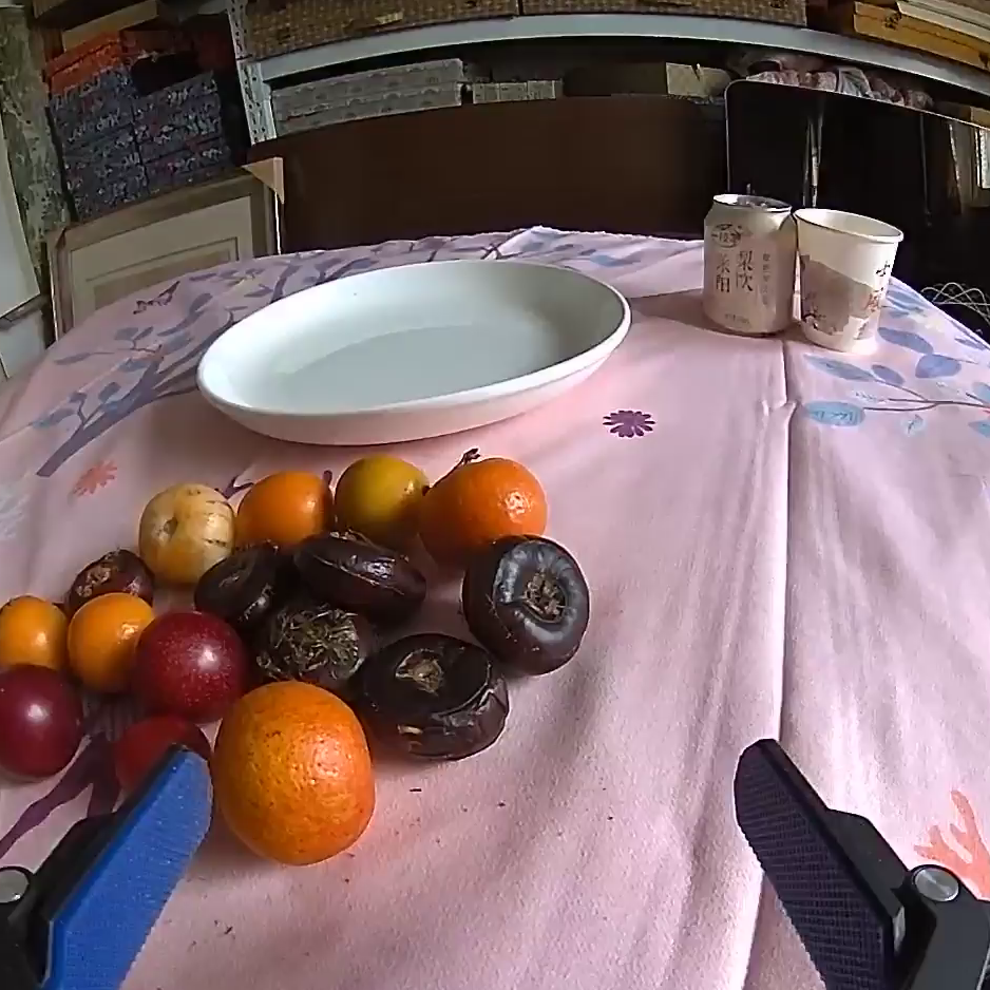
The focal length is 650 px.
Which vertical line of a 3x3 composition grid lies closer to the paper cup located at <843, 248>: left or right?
right
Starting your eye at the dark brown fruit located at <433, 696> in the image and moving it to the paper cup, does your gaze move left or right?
right
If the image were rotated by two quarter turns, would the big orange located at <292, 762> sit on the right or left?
right
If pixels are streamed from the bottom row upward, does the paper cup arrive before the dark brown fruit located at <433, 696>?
no
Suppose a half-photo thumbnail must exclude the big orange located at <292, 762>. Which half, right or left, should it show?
right
